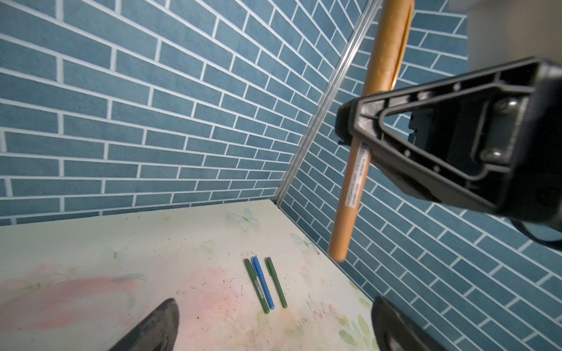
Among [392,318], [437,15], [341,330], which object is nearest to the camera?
[392,318]

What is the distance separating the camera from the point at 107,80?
342mm

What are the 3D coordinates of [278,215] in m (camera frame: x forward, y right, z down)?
(0.813, 0.021, 0.093)

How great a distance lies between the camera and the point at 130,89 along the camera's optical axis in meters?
0.368

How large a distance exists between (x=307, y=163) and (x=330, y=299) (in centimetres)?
48.4

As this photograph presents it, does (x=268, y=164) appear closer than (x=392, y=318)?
No

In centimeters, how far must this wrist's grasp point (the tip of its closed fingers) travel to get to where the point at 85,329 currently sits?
37.0

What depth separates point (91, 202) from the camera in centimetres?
43.2

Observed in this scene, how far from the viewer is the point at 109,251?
39.8 cm

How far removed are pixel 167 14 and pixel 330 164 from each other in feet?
2.047

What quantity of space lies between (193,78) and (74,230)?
0.381m

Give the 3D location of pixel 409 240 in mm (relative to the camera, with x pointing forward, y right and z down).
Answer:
(618, 429, 142)

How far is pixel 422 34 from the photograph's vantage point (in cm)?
56.7

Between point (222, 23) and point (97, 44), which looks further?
point (222, 23)

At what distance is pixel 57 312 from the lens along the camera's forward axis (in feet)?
0.962

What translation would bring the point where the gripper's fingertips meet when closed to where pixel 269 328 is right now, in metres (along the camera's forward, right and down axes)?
(0.324, -0.008, 0.219)

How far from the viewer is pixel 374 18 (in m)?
0.654

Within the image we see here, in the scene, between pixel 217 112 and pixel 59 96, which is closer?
pixel 59 96

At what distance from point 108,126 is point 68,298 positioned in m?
0.282

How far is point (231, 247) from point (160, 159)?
0.279 metres

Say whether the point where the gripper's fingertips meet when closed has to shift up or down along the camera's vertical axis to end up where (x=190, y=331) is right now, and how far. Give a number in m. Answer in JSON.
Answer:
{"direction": "down", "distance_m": 0.180}

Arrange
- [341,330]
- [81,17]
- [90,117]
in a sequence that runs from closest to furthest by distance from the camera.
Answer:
[81,17] < [90,117] < [341,330]

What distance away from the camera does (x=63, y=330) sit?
280 mm

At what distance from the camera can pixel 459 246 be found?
1.784 feet

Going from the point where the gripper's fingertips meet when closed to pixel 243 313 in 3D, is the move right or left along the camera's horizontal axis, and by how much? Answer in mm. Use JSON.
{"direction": "left", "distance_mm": 62}

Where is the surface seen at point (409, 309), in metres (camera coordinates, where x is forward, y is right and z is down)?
(0.629, 0.437, 0.351)

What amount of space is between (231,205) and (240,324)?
0.389 meters
